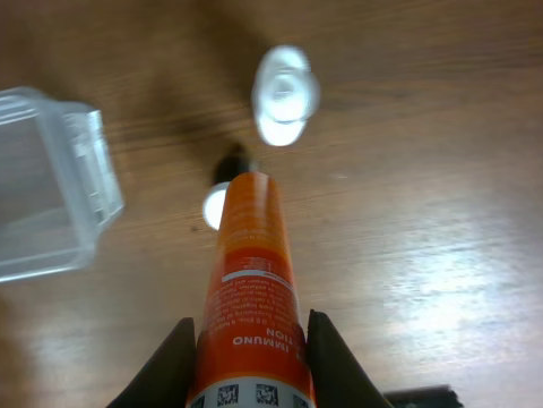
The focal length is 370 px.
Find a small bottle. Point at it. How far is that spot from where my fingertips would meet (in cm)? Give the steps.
Where the fingertips would meet: pixel (234, 337), depth ≈ 9.5 cm
Small bottle: pixel (285, 96), depth ≈ 20.2 cm
Forward = object depth − fingertip depth = 20.2 − 9.5 = 10.7 cm
Right of the fingertips ≈ 2.8 cm
Down from the fingertips ≈ -9.3 cm
Distance = √(forward² + right² + down²) = √(10.7² + 2.8² + (-9.3)²) = 14.5 cm
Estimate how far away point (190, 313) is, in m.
0.392
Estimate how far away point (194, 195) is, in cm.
35.4
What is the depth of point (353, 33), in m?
0.301
